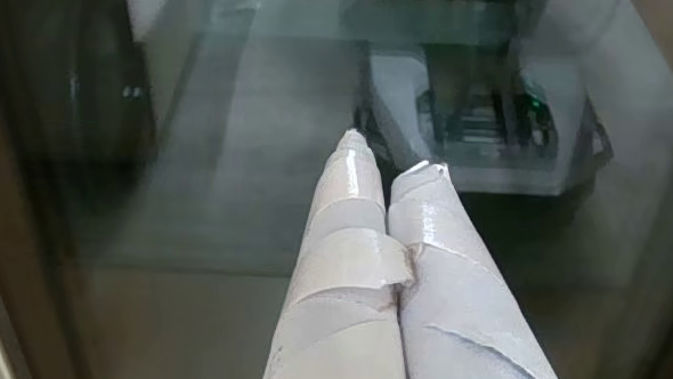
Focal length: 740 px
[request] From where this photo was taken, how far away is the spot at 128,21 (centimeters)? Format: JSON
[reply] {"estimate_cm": 75.1}
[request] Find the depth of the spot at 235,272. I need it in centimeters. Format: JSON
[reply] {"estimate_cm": 97.6}
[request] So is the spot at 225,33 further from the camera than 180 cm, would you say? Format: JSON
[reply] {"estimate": false}
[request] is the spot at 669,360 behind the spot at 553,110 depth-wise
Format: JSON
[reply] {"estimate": true}
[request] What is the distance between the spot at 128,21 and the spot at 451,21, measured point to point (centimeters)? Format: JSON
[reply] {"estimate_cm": 32.2}
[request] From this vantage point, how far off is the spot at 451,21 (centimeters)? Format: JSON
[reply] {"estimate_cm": 74.3}
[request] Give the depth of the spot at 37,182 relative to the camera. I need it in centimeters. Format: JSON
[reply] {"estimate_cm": 88.9}
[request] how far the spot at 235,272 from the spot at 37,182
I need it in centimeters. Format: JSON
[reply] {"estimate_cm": 27.2}
